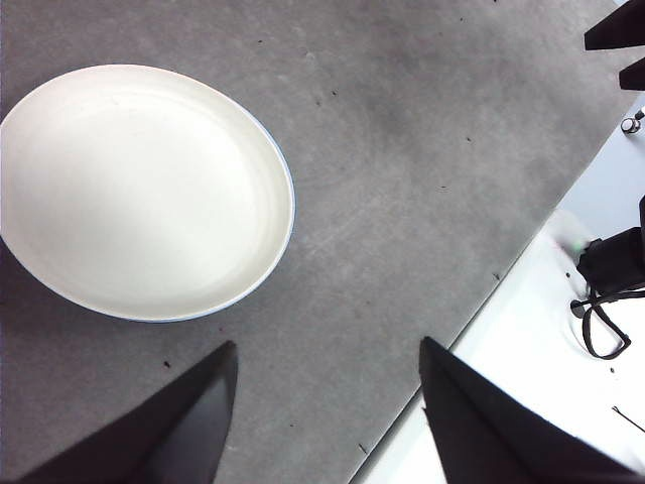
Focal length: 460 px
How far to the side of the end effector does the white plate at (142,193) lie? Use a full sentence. The side offset from the fingertips to the white plate at (142,193) works out to 14.0 cm left.
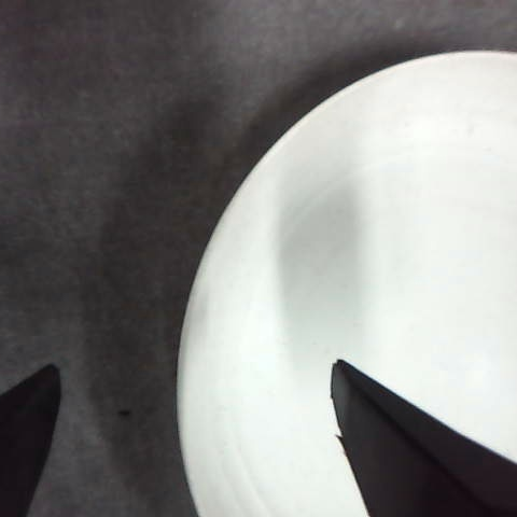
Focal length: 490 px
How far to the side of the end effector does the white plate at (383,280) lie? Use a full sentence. The side offset from the fingertips to the white plate at (383,280) works out to 6.6 cm right.
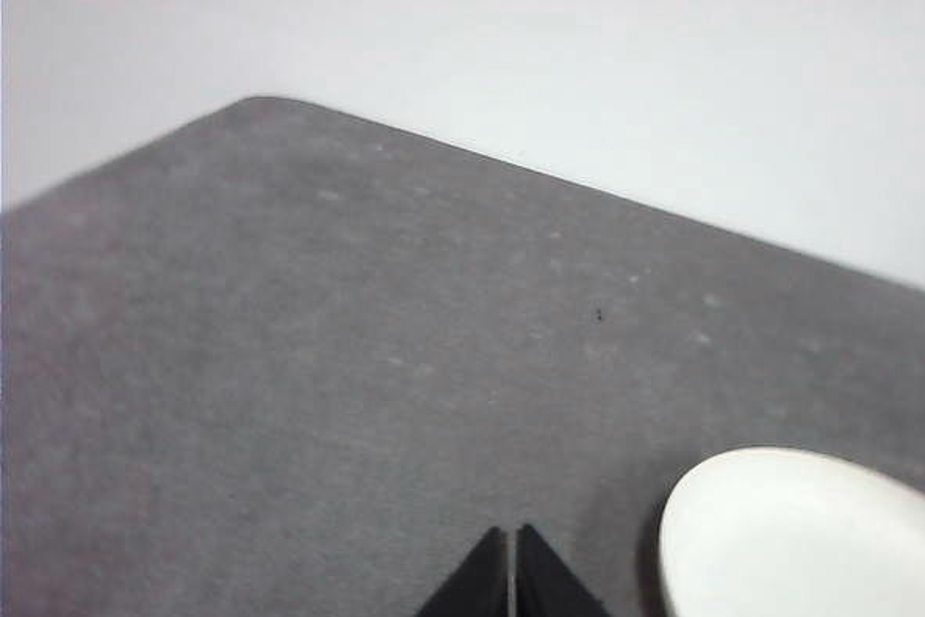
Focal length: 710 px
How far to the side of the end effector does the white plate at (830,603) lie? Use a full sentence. The side offset from the fingertips to the white plate at (830,603) works out to 13.7 cm right.
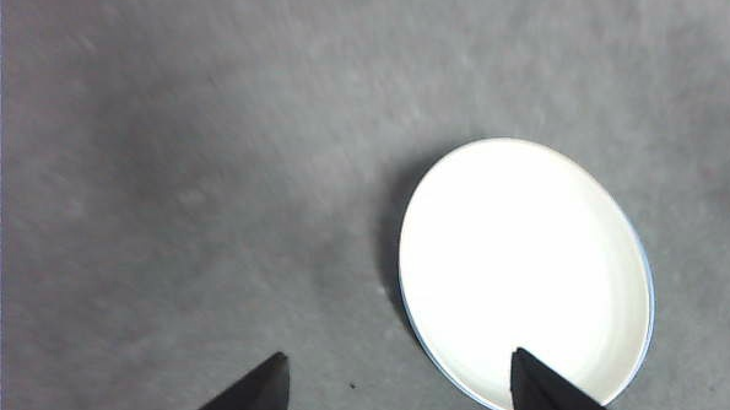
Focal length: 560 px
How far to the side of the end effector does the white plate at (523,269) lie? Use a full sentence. The side offset from the fingertips to the white plate at (523,269) works out to 9.4 cm right.
